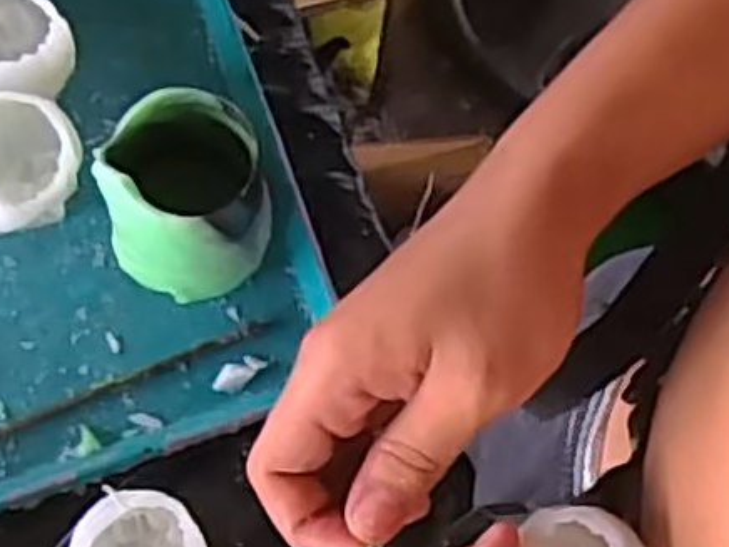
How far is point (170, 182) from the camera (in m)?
0.56
